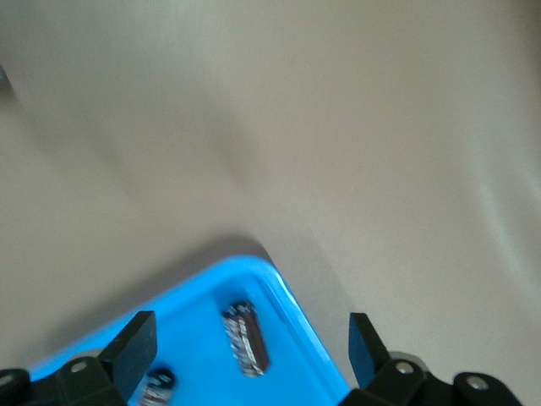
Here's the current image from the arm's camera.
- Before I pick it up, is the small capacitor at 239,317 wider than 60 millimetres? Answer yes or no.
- No.
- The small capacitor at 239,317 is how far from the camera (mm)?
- About 289 millimetres.
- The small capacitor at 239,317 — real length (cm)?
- About 7.1 centimetres.
